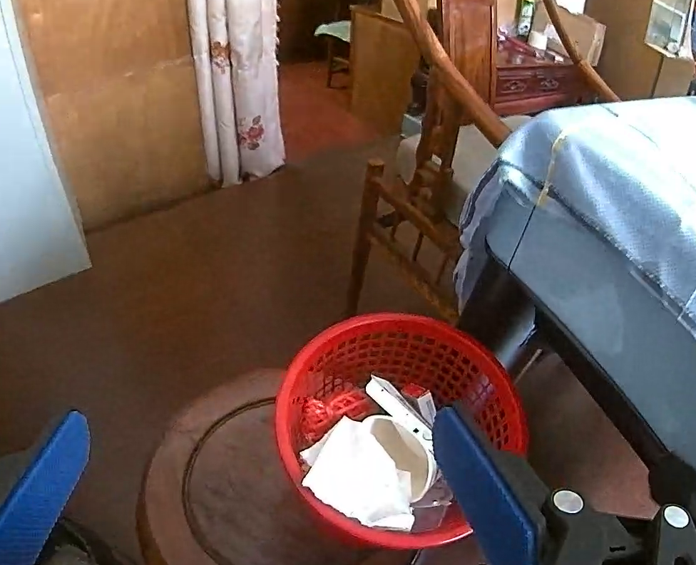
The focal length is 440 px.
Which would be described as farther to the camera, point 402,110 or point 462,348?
point 402,110

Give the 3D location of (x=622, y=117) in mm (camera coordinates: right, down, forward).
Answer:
(256, -144, 322)

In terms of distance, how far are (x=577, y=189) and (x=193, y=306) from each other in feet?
3.345

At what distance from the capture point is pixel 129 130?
129.3cm

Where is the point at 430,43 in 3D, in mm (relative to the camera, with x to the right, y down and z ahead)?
(138, -353, 582)

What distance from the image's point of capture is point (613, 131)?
11.33 inches

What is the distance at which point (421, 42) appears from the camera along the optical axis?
0.588m

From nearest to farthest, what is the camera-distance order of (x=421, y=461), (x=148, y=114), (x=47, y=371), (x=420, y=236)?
(x=421, y=461) < (x=420, y=236) < (x=47, y=371) < (x=148, y=114)

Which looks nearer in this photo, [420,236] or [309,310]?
[420,236]

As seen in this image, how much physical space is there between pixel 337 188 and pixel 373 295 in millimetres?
560

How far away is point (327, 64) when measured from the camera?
9.263ft

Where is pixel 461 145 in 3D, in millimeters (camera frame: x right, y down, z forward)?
(221, -253, 782)

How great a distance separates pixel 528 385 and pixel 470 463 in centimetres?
105.3

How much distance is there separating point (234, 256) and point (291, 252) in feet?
0.550

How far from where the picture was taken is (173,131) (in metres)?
1.402

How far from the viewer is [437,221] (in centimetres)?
73.8

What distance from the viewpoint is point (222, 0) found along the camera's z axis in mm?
1166

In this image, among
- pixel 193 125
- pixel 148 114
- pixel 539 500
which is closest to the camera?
pixel 539 500

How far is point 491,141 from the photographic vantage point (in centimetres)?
55.9

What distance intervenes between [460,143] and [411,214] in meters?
0.177

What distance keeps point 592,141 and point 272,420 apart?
43.0 cm

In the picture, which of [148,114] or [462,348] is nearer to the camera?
[462,348]

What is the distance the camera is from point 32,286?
103.5 centimetres
